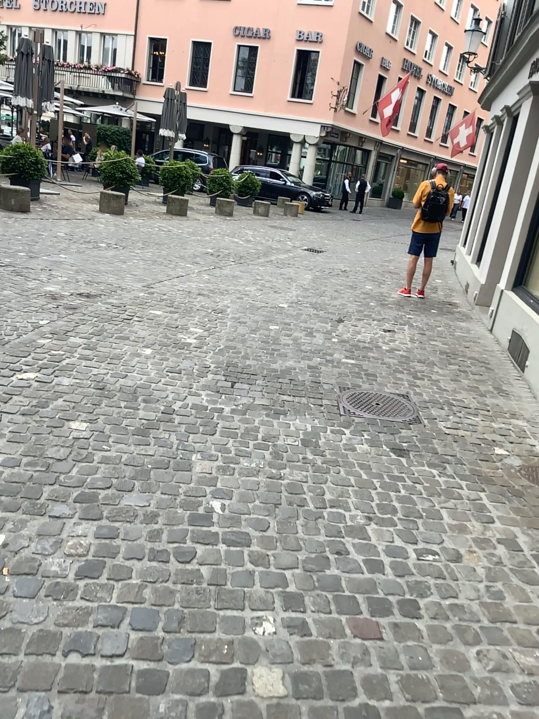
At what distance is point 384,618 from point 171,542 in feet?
2.58

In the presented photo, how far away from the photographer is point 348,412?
3656 millimetres

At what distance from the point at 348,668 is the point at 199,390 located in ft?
7.17

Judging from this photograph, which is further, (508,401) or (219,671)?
(508,401)

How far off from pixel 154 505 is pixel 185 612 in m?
0.62

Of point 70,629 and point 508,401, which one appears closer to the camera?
point 70,629

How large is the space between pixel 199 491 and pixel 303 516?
1.49 ft

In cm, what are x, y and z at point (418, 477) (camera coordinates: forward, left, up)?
(293, -74, -62)

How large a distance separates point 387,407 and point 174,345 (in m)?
1.64

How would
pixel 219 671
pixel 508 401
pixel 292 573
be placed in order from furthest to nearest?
pixel 508 401 → pixel 292 573 → pixel 219 671

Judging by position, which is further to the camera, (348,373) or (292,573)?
(348,373)

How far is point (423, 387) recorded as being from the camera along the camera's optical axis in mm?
4332

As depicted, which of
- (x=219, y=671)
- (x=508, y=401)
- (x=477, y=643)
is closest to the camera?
(x=219, y=671)

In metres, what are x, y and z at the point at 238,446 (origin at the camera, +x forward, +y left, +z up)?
(3.01, 0.15, -0.48)

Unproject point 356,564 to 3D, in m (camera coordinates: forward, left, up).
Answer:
(2.19, -0.32, -0.78)

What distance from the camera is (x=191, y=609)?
6.08 feet

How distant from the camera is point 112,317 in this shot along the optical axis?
16.2ft

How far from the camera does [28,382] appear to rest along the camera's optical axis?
11.3 ft

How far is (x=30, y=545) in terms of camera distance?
2066 mm

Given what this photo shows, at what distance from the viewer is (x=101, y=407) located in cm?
324

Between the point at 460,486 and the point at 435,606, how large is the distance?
0.99m

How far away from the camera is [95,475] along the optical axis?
8.41 feet

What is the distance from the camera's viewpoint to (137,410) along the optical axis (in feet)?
10.7
